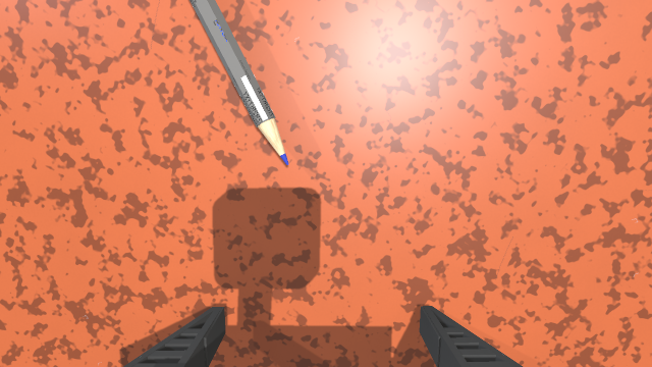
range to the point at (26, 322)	140 millimetres
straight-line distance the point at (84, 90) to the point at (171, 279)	91 millimetres
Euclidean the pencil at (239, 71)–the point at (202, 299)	103 millimetres
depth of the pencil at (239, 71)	112 millimetres
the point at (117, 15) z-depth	118 millimetres
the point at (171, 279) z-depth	134 millimetres
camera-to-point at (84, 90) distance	123 millimetres
